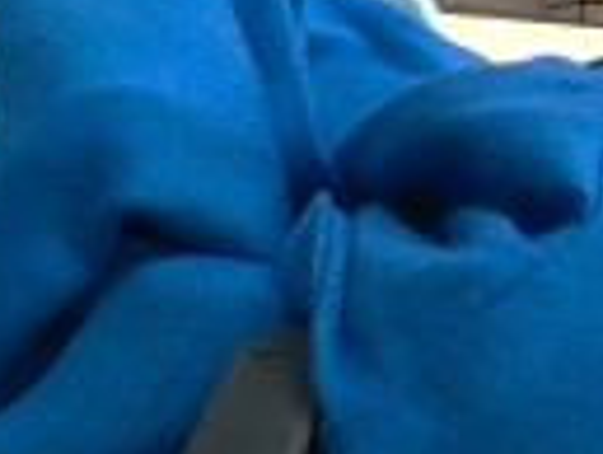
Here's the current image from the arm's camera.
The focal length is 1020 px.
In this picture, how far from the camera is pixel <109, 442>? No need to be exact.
10 cm
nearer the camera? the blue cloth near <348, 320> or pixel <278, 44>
the blue cloth near <348, 320>
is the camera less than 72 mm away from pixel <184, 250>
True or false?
false
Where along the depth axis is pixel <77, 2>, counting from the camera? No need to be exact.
12 cm
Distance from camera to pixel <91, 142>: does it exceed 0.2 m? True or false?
false
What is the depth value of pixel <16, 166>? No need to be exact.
10 cm
